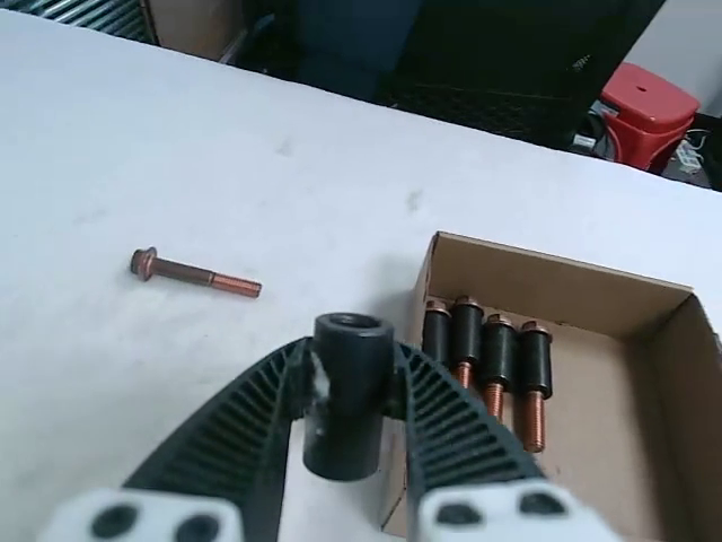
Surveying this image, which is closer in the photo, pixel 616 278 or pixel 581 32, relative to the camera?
pixel 616 278

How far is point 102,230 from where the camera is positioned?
1.057 feet

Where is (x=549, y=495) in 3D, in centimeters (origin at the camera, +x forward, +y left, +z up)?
(7.7, -2.7, -3.4)

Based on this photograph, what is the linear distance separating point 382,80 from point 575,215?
22.4cm

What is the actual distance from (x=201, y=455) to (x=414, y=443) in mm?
38

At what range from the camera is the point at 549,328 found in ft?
1.04

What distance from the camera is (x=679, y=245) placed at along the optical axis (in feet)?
1.28

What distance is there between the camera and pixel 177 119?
1.356 ft

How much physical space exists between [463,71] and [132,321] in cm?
48.9

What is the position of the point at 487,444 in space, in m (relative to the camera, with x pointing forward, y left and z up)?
(0.091, -0.021, -0.031)

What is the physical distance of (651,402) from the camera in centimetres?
29.0

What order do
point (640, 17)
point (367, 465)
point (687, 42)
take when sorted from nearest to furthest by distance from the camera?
point (367, 465)
point (640, 17)
point (687, 42)

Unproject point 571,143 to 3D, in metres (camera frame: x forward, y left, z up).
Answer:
(0.689, -0.269, 0.171)

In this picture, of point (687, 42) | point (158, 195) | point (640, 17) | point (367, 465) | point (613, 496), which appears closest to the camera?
point (367, 465)

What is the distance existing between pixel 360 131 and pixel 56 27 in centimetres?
32.4

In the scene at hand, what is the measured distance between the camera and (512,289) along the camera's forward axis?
30.7 centimetres

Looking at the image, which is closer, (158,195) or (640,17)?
(158,195)

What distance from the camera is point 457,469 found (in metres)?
0.09

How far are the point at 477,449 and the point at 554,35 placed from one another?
584mm

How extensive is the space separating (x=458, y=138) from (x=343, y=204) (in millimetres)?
142

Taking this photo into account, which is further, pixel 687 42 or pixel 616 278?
pixel 687 42

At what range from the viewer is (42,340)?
0.27 m

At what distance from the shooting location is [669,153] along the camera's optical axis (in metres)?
1.18
